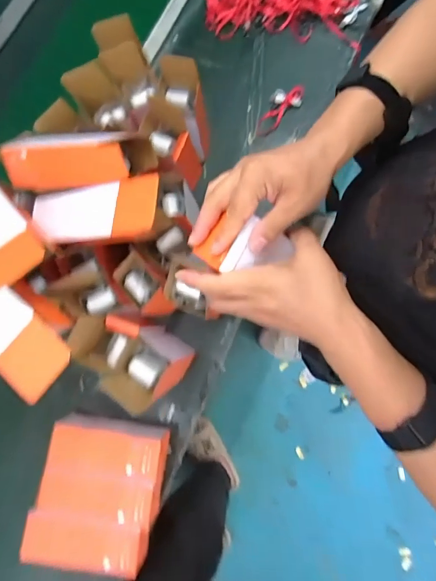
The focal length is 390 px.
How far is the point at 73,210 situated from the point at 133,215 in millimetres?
112

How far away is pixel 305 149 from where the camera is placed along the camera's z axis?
1.157 feet

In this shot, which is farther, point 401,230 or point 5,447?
point 5,447

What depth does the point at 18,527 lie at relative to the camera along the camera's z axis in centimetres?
76.3

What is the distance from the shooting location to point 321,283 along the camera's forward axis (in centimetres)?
36.5

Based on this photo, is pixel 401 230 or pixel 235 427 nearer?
pixel 401 230

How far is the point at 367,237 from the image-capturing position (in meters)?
0.390

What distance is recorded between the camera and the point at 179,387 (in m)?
0.748

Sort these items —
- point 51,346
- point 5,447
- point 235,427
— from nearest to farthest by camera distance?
point 51,346 → point 5,447 → point 235,427

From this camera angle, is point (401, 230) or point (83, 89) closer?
point (401, 230)

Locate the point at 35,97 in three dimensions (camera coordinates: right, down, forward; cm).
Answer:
(-47.8, -52.1, 97.2)

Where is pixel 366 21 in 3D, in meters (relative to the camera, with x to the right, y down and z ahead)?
(0.316, -0.572, 0.710)

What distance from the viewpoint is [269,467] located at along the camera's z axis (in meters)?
1.484

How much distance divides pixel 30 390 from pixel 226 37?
78.3cm

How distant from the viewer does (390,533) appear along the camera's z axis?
1.473 meters

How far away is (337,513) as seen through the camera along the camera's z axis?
4.855ft

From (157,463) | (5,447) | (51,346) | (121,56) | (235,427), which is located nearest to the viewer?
(51,346)

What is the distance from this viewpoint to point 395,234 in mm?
353

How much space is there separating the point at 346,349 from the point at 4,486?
67.7 centimetres

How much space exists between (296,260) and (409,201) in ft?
0.380

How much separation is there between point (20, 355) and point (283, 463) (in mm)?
1224

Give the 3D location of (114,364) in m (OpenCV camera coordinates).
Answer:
(-0.139, 0.088, 0.584)

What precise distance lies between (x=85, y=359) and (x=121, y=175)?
27.1 centimetres
